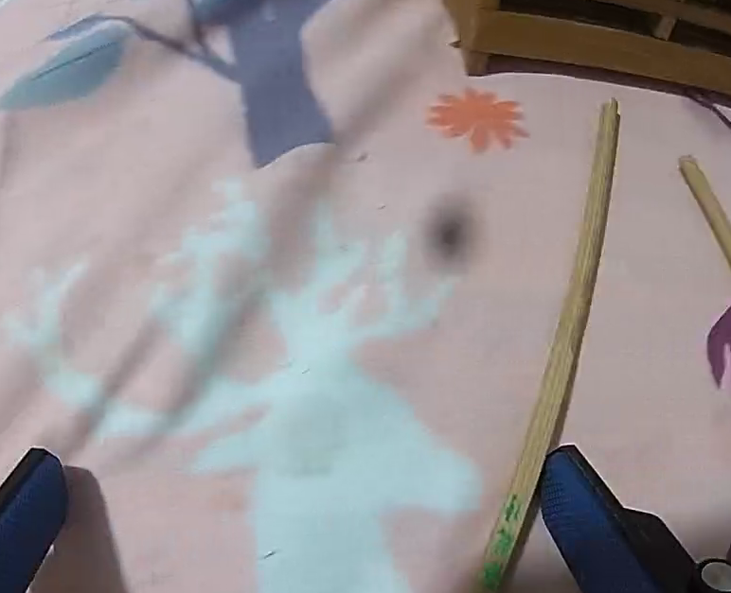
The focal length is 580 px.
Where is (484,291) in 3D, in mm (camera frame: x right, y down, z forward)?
(28, -1, 137)

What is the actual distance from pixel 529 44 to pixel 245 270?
0.403 ft

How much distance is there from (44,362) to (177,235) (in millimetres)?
44

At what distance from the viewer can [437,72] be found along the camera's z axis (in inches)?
7.06

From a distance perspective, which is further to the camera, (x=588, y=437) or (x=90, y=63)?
(x=90, y=63)

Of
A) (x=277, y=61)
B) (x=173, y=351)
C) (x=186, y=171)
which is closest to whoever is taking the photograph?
(x=173, y=351)

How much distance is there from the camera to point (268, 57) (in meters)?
0.173

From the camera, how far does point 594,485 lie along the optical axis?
9.7 centimetres

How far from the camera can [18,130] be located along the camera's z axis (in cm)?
14.8

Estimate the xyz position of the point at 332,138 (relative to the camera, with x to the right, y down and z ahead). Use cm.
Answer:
(-0.9, -4.4, 15.7)

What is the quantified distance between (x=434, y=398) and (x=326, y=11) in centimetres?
14.3

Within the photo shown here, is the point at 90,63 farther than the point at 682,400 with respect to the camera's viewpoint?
Yes

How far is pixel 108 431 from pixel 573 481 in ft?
0.306

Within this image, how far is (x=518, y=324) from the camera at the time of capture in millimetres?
133

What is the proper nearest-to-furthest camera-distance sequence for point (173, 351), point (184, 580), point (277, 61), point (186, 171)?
point (184, 580)
point (173, 351)
point (186, 171)
point (277, 61)

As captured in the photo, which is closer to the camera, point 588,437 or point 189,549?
point 189,549

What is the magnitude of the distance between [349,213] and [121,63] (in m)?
0.092

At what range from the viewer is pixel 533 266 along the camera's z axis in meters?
0.142

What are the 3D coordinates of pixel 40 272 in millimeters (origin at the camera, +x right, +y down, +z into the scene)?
(-79, -6, 127)

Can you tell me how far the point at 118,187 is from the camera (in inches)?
5.53

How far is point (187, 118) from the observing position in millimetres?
155

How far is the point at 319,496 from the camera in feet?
0.358

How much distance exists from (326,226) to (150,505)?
0.251ft
